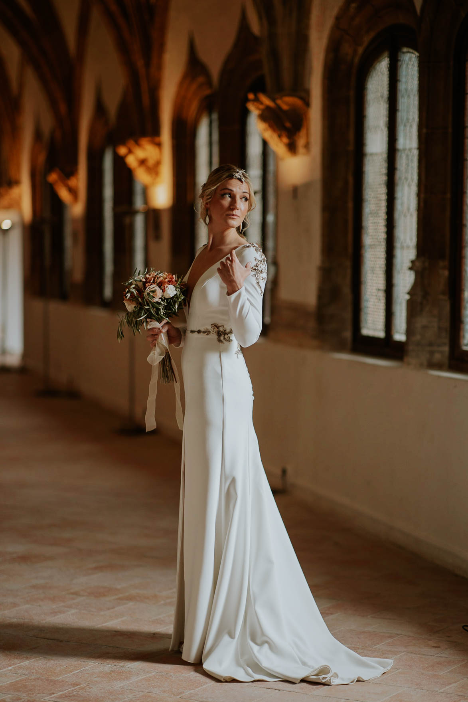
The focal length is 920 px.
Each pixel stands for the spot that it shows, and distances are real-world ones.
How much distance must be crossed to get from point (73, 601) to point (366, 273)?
3023mm

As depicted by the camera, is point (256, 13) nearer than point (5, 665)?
No

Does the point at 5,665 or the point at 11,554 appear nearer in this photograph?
the point at 5,665

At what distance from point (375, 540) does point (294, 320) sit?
6.37ft

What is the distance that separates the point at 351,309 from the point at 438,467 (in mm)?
1592

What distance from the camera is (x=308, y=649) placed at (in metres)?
3.66

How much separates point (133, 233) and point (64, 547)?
20.8ft

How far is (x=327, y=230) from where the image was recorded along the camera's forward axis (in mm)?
6426

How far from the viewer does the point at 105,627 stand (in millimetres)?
4219

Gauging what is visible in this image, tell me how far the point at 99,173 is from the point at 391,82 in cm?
682

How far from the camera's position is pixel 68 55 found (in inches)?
485

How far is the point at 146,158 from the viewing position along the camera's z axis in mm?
9719

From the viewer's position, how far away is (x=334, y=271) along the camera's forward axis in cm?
643

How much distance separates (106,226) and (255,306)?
8864 mm

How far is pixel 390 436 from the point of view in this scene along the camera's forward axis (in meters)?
5.63

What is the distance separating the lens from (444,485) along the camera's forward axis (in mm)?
5102

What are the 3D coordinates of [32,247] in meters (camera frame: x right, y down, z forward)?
(-3.35, -1.72, 15.22)

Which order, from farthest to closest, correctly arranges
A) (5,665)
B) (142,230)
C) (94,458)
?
(142,230), (94,458), (5,665)

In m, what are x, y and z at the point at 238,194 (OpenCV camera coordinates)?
(0.02, -0.62, 3.64)

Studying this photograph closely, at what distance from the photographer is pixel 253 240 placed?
7926mm

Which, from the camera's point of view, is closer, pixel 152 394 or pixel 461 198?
pixel 152 394

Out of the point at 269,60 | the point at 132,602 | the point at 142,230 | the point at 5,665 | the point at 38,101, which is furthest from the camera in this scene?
the point at 38,101

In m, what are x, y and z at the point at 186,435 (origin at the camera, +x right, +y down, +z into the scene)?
(-0.19, 0.34, 3.73)
